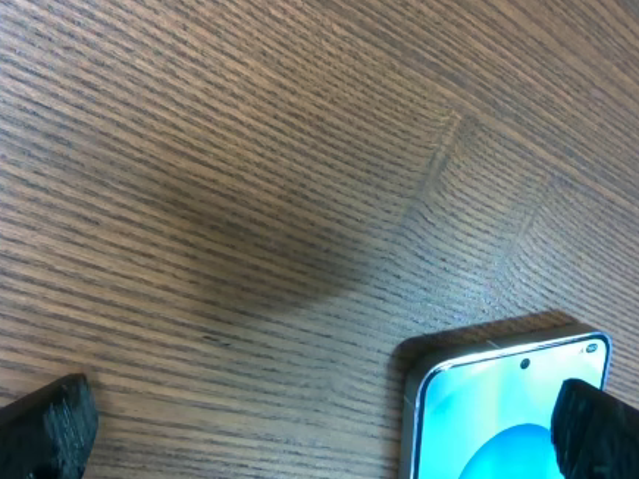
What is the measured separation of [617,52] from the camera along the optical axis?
5.19 inches

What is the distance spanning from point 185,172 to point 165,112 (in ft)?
0.04

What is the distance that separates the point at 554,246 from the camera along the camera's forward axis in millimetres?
140

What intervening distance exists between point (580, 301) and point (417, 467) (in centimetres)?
7.4

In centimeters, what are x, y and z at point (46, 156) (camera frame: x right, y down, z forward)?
(-5.0, -1.5, 8.9)

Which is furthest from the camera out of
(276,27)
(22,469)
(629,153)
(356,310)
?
(629,153)

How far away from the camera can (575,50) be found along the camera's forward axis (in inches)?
4.98

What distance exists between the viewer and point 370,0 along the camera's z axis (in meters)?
0.10

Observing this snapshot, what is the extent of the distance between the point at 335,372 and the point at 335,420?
1.4 centimetres

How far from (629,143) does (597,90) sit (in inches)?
0.88

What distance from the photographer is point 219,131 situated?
0.10 metres

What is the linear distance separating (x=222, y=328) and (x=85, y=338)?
0.091 feet

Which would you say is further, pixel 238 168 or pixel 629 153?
pixel 629 153

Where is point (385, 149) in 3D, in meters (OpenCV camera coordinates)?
(0.016, -0.022, 0.113)

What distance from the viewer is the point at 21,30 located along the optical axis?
0.08 metres

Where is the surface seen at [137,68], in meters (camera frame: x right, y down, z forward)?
(-0.035, -0.033, 0.091)

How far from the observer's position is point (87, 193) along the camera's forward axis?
9.2cm

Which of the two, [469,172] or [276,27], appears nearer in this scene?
[276,27]

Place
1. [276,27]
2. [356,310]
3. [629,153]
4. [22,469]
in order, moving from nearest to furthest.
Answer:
[22,469]
[276,27]
[356,310]
[629,153]

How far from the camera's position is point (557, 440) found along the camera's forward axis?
9.5 centimetres

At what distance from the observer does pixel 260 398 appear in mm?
116

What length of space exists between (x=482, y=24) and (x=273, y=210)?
69 millimetres
